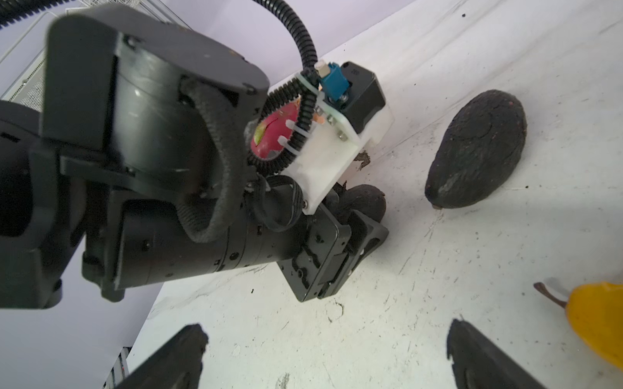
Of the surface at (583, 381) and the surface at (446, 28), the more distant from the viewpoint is the surface at (446, 28).
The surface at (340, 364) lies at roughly 232 mm from the camera.
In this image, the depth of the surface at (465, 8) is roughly 322 mm.
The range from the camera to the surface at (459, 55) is 292 mm.
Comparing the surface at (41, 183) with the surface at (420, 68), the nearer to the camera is the surface at (41, 183).
